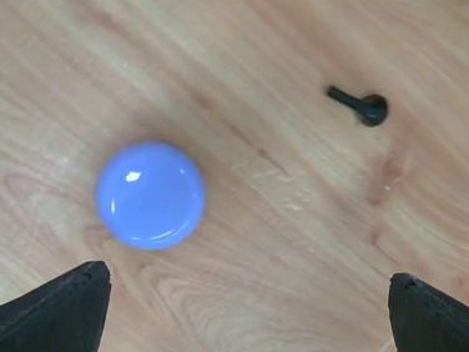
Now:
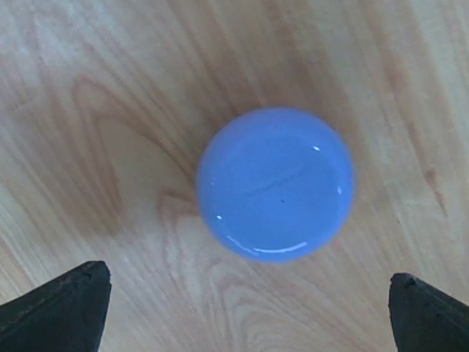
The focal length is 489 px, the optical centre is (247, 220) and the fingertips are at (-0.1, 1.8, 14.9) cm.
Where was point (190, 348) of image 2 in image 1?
[152, 340]
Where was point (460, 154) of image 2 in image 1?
[275, 130]
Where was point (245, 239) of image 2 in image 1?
[142, 234]
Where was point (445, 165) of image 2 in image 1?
[269, 141]
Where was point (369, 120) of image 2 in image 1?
[200, 132]
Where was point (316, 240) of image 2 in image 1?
[191, 220]
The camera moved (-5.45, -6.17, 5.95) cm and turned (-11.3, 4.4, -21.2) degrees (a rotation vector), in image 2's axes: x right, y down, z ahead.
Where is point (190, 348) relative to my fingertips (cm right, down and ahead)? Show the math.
Match in image 1: (152, 340)
Lens distortion: small
Corrected for the turn = (152, 340) rotated by (11.3, -4.4, 21.2) degrees = (96, 196)
Disparity in y = 196 - 348 = -152 px
Pixels from centre = 196 - 220 = -24 px
Depth = (focal length * move down - pixels from centre * move ahead) / disparity = (489 * (-6.17) - (-24) * 5.95) / (-152) = (-3017.13 - (-142.8)) / (-152) = -2874.33 / (-152) = 18.9 cm
Right of the camera = (x - centre x) * depth / focal length = (190 - 247) * 18.9 / 489 = -2.2 cm
Down from the camera = (y - centre y) * depth / focal length = (348 - 220) * 18.9 / 489 = 4.9 cm
Offset = (right, down, depth) - fingertips = (-2.2, 4.9, 18.9) - (-0.1, 1.8, 14.9) = (-2.1, 3.1, 4.0) cm
Would closing now pinch that exact spot? no
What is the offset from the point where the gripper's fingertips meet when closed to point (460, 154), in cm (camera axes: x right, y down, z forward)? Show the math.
Match in image 1: (275, 130)
Lens distortion: small
Corrected for the turn = (275, 130) rotated by (11.3, -4.4, 21.2) degrees = (289, 38)
Disparity in x = 289 - 460 = -171 px
Pixels from centre = 289 - 247 = 42 px
Depth = (focal length * move right - pixels from centre * move ahead) / disparity = (489 * (-5.45) - 42 * 5.95) / (-171) = (-2665.05 - 249.9) / (-171) = -2914.95 / (-171) = 17.0 cm
Right of the camera = (x - centre x) * depth / focal length = (460 - 247) * 17.0 / 489 = 7.4 cm
Down from the camera = (y - centre y) * depth / focal length = (154 - 220) * 17.0 / 489 = -2.3 cm
Offset = (right, down, depth) - fingertips = (7.4, -2.3, 17.0) - (-0.1, 1.8, 14.9) = (7.5, -4.1, 2.1) cm
Would closing now pinch that exact spot? no
